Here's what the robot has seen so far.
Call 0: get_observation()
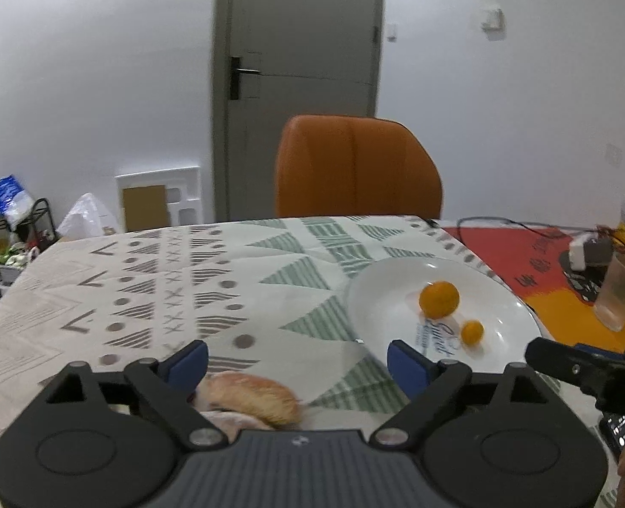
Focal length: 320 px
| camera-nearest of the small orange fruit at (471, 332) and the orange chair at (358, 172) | the small orange fruit |
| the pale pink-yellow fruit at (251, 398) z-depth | 20 cm |
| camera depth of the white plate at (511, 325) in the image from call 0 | 28 cm |
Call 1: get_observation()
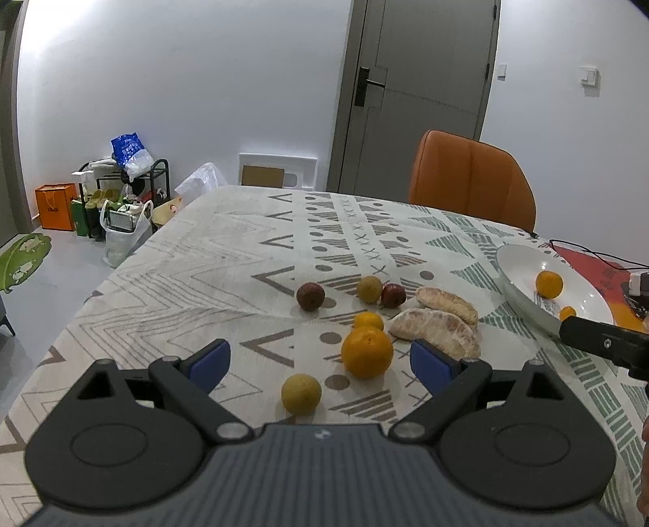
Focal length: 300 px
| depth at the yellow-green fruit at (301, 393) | 18 cm |
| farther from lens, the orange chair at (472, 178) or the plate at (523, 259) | the orange chair |
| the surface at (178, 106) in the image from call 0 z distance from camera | 137 cm |
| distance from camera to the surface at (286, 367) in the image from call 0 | 25 cm |
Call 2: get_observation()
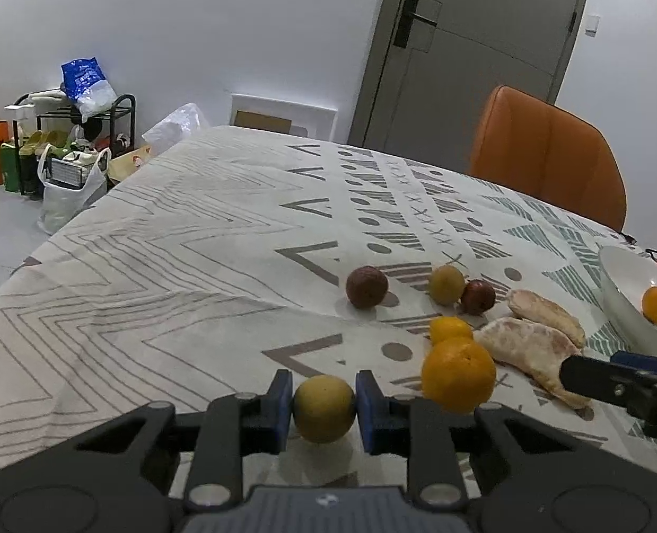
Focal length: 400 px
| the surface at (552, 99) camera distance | 152 cm |
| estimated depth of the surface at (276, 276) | 24 cm |
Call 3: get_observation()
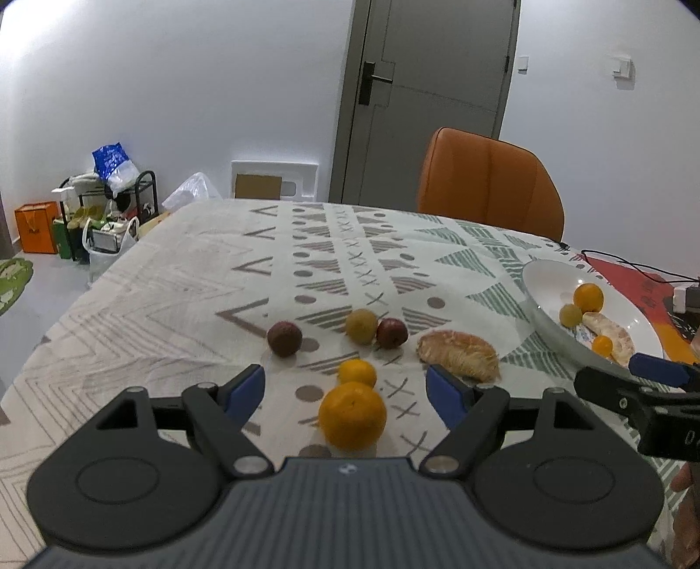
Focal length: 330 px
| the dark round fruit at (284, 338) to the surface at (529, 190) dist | 86 cm |
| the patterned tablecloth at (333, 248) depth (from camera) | 38 cm |
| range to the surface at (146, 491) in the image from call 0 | 4 cm |
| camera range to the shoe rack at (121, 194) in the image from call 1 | 154 cm |
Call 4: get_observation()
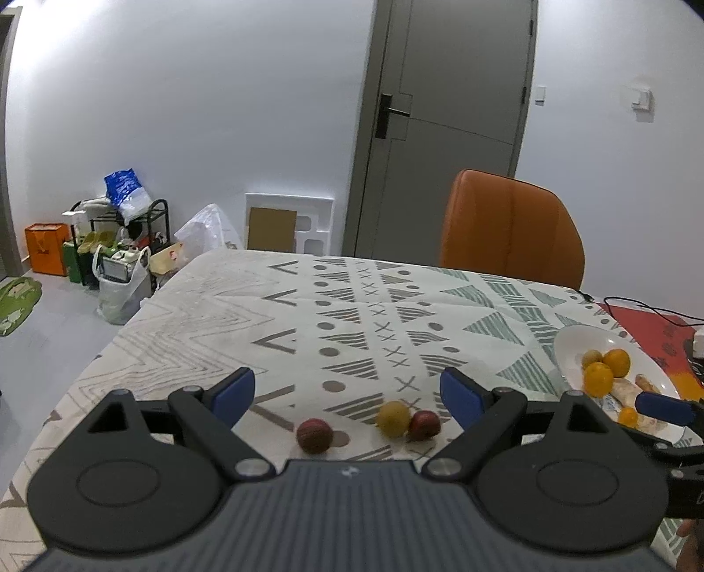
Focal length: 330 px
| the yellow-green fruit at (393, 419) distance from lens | 23 cm |
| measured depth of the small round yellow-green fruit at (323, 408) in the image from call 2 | 12 cm |
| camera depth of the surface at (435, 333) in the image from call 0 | 30 cm |
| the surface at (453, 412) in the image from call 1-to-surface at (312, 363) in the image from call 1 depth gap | 16 cm |
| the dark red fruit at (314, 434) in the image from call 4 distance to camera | 20 cm |
